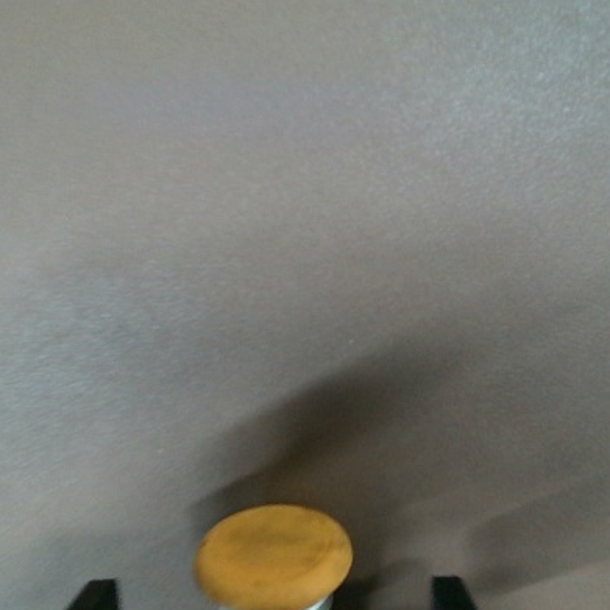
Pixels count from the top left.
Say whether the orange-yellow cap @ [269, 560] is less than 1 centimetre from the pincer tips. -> no
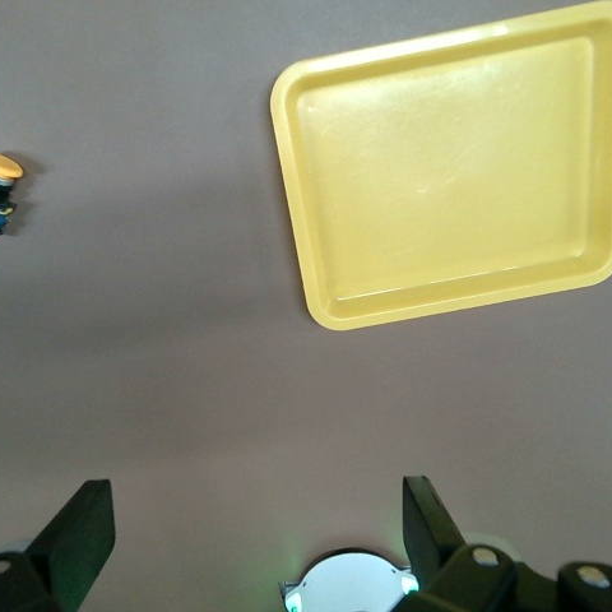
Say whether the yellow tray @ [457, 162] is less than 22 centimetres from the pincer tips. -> no
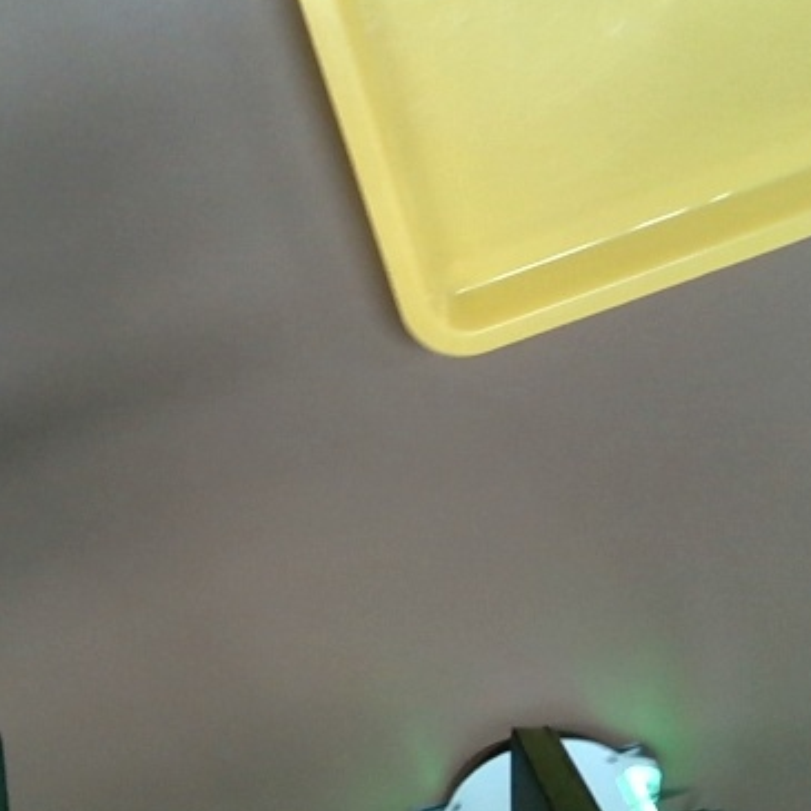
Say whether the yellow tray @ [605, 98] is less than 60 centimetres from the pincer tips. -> yes
